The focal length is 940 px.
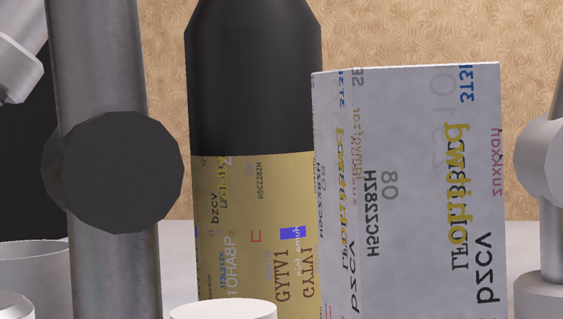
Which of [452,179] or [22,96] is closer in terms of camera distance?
[452,179]

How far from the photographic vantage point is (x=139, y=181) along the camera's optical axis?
0.532 metres

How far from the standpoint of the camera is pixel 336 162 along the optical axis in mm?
440

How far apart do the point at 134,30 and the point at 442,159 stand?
21.5 centimetres

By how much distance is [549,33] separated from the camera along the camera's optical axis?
1269 mm

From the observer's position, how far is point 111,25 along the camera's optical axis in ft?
1.749

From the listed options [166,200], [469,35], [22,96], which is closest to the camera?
[166,200]

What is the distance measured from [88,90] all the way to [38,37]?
0.237m

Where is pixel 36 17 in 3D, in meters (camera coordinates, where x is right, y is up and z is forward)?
(-0.193, 0.111, 0.740)

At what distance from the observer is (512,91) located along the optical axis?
1.292 m

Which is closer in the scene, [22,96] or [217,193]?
[217,193]

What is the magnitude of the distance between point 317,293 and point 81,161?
0.555 ft

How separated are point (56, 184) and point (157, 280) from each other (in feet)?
0.271

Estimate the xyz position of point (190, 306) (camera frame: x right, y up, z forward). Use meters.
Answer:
(-0.026, -0.042, 0.271)

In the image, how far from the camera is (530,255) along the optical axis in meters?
1.040

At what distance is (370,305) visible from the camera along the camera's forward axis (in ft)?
1.368

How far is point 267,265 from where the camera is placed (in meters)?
0.569

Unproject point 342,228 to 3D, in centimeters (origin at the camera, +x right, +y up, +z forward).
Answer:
(2.8, -3.2, 43.8)

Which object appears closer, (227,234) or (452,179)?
(452,179)

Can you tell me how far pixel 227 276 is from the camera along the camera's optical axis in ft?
1.887

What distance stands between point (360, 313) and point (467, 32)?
0.948 meters

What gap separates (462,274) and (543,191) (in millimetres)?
314

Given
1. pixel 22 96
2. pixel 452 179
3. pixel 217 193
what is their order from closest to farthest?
pixel 452 179 → pixel 217 193 → pixel 22 96
